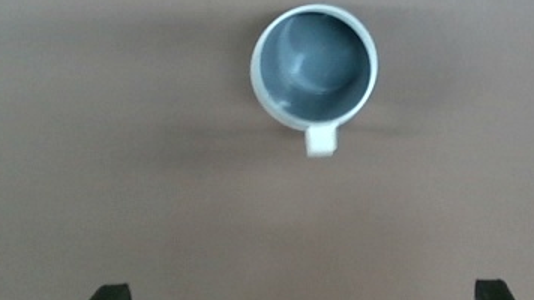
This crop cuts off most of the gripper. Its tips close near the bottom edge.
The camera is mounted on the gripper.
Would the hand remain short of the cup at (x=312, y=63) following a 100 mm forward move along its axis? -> yes
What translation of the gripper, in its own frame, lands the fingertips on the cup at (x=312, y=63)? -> left 10 mm, up 37 mm, forward 312 mm
